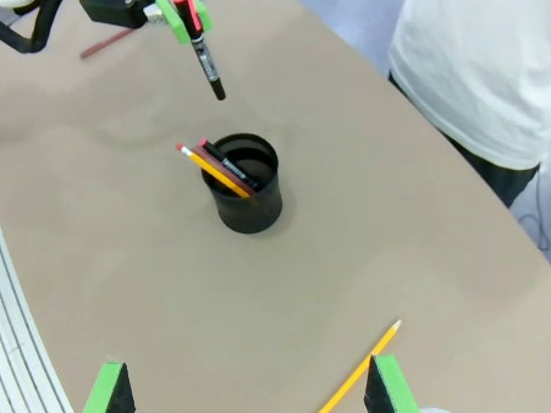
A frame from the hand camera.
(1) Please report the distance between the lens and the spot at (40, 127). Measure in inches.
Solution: 25.4 in
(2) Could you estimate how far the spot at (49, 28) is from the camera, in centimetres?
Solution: 41.5 cm
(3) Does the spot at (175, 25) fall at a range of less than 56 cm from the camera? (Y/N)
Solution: Y
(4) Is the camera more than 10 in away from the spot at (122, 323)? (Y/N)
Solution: Y
